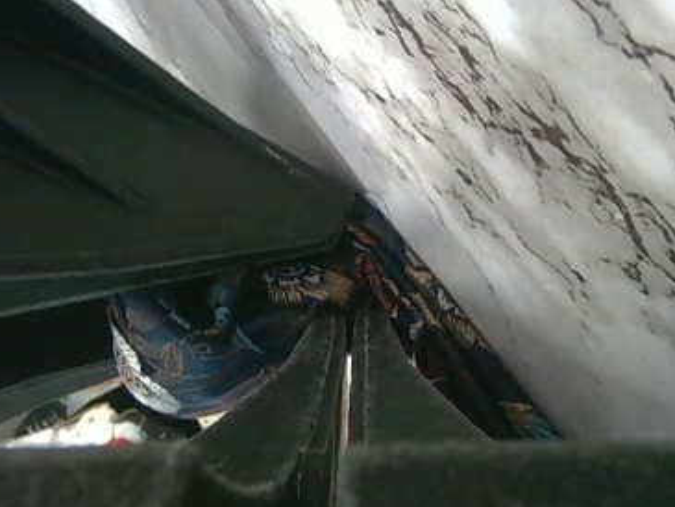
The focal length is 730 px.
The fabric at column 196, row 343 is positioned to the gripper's left.
